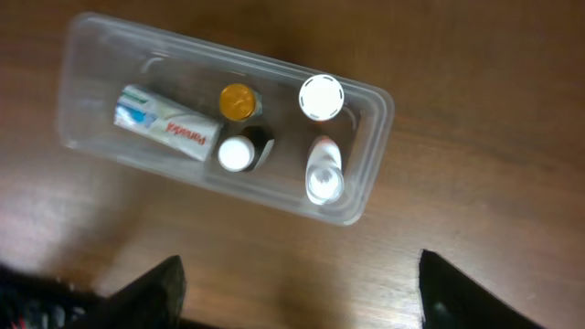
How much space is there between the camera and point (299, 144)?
0.38 metres

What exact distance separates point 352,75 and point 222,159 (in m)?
0.19

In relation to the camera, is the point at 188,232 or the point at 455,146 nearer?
the point at 455,146

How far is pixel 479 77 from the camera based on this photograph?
0.35 m

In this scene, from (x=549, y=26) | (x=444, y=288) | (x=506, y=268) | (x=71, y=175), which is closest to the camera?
(x=444, y=288)

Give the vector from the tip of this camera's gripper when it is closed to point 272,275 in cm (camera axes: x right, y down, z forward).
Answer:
(-2.3, 11.8, 31.1)

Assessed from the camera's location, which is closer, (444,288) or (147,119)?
(444,288)

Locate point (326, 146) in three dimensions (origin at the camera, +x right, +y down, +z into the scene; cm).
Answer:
(3.3, -1.5, 26.5)

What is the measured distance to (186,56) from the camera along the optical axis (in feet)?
1.19

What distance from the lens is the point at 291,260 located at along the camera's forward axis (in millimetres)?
400

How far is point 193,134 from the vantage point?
0.35m

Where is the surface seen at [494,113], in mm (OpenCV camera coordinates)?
(244, -59, 349)

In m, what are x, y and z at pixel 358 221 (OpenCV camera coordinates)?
(0.089, 0.075, 0.383)

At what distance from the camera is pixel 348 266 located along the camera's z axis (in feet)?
1.29

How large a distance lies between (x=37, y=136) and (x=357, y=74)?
445mm

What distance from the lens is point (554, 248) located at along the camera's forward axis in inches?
14.29

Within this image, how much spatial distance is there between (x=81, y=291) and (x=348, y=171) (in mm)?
433

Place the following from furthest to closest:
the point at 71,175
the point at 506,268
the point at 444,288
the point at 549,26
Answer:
1. the point at 71,175
2. the point at 506,268
3. the point at 549,26
4. the point at 444,288

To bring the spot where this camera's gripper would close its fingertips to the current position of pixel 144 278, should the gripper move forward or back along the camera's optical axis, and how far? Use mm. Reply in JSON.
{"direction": "back", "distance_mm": 19}

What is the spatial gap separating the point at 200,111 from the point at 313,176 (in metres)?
0.21

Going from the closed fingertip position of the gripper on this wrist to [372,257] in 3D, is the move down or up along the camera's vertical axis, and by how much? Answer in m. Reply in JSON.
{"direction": "down", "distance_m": 0.088}

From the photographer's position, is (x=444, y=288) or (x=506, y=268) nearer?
(x=444, y=288)

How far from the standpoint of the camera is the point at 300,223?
15.42 inches

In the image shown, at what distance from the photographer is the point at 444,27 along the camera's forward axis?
1.127ft

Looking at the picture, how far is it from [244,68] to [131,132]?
0.592 ft

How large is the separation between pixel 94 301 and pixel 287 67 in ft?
1.47

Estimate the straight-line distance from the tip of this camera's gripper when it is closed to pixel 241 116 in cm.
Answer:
25.2
